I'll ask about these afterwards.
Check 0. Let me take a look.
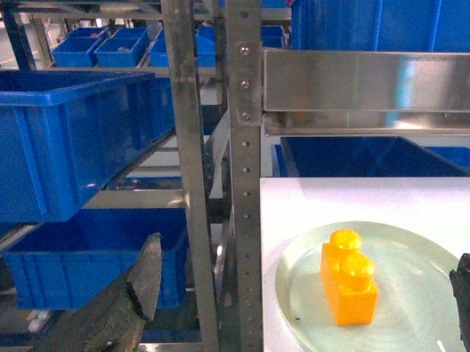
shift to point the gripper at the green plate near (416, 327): 11.1 centimeters to the right, then 17.4 centimeters down.
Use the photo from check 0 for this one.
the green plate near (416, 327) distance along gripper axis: 11.9 centimeters.
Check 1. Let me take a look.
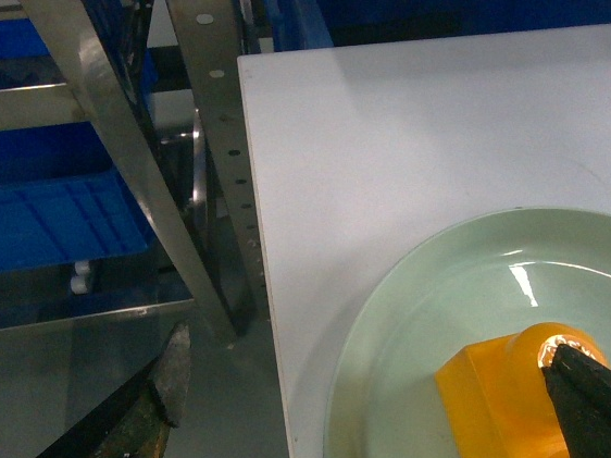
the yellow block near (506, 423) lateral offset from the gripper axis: 3.8 centimeters to the right.
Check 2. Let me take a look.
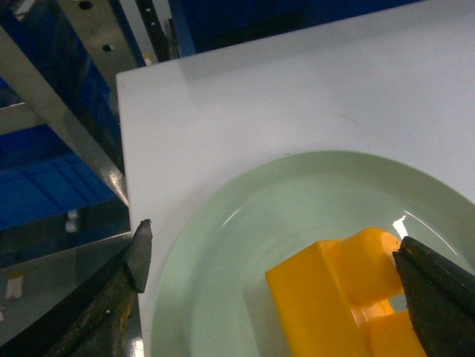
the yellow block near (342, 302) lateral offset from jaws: 2.8 centimeters to the right.
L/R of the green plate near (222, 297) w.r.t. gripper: Left.
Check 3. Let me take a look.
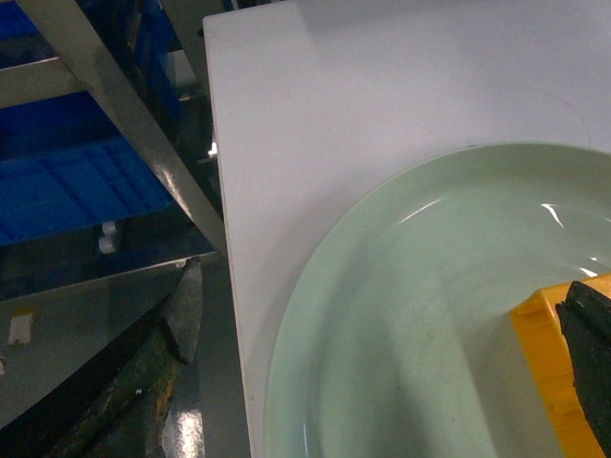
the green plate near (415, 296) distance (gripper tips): 6.4 centimeters.
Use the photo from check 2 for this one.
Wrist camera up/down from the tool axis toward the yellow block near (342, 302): Down.
